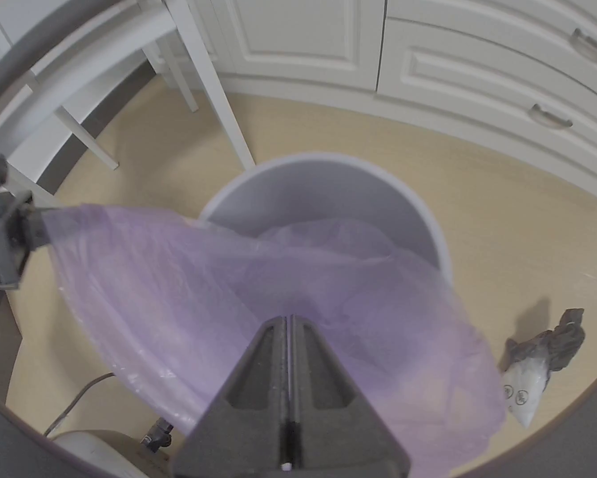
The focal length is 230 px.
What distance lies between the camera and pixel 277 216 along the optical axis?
29.3 cm

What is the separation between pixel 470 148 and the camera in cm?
46.9

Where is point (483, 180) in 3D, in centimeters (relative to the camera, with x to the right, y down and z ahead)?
(43.0, -11.6, 43.9)

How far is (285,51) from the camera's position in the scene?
1.422 ft

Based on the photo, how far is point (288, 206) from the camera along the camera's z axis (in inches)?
11.18

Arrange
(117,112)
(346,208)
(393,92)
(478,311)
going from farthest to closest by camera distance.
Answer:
(117,112) → (393,92) → (478,311) → (346,208)

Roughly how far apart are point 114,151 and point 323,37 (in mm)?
762

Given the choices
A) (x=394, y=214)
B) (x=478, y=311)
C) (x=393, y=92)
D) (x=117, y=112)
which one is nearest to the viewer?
(x=394, y=214)

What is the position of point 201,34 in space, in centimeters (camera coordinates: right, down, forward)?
(-26.2, -54.5, 43.7)

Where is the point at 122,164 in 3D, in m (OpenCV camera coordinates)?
(-0.565, -0.219, 0.590)

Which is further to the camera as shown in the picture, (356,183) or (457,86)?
(457,86)

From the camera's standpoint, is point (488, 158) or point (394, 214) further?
point (488, 158)

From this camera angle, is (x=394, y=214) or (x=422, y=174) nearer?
(x=394, y=214)

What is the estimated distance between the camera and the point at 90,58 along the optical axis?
0.489ft

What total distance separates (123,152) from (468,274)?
0.995 m

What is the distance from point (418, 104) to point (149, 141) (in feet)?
2.594

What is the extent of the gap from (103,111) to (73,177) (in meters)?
0.298

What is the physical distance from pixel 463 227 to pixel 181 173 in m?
0.671

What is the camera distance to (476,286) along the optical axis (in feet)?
1.220

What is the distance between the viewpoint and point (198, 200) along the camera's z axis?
50.3 centimetres

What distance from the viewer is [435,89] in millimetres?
387

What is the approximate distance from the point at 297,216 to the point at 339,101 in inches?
16.28

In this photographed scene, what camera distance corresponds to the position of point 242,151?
0.431m
